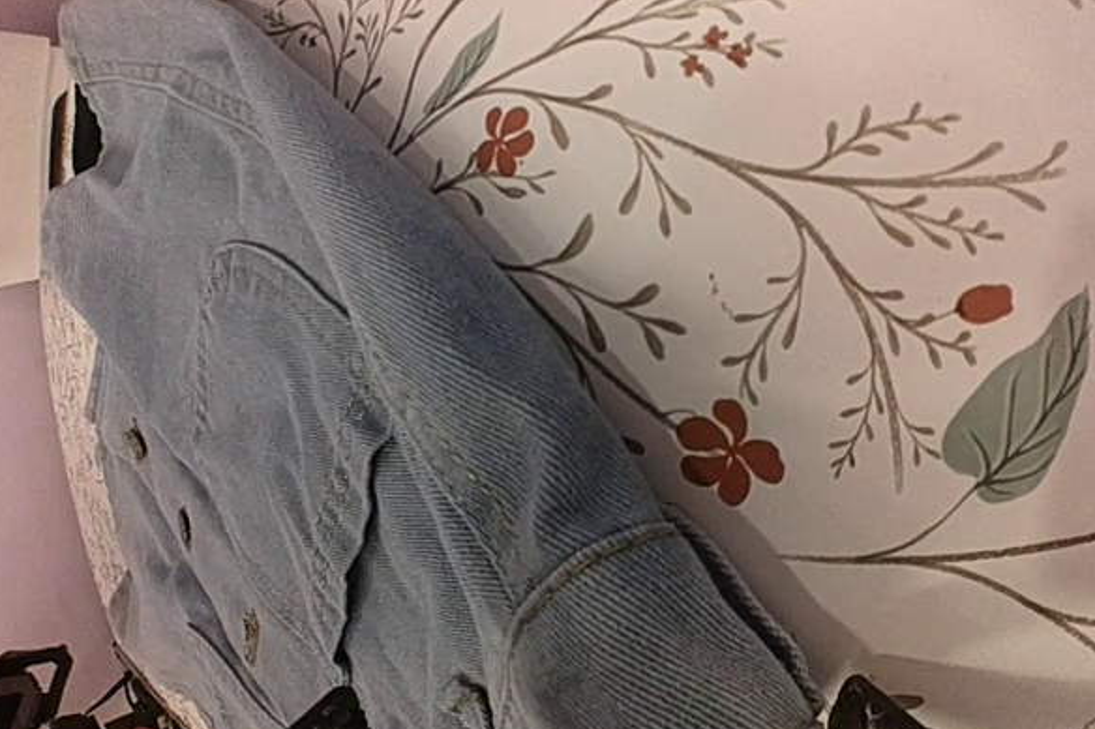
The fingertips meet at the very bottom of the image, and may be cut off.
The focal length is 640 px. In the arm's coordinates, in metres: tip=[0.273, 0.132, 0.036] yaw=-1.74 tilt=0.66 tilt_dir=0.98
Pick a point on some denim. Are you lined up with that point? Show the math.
Denim: at (642, 660)
Going straight down, the gripper lands at: (598, 721)
Error right in the image ≈ 0.004 m
Error up in the image ≈ 0.010 m
Image right, in the arm's axes = (cos(yaw), sin(yaw)) = (cos(-1.74), sin(-1.74)) = (-0.168, -0.986)
Image up, in the arm's axes = (-sin(yaw), cos(yaw)) = (0.986, -0.168)
Move = error right × image right + error up × image up = 0.004 × (-0.168, -0.986) + 0.010 × (0.986, -0.168) = (0.009, -0.006) m
Goal = tip + move = (0.273, 0.132) + (0.009, -0.006) = (0.282, 0.126) m
Length of the move = √(0.009² + (-0.006)²) = 0.011 m
Lined up (within 0.02 m)? 0.011 < 0.02, so yes
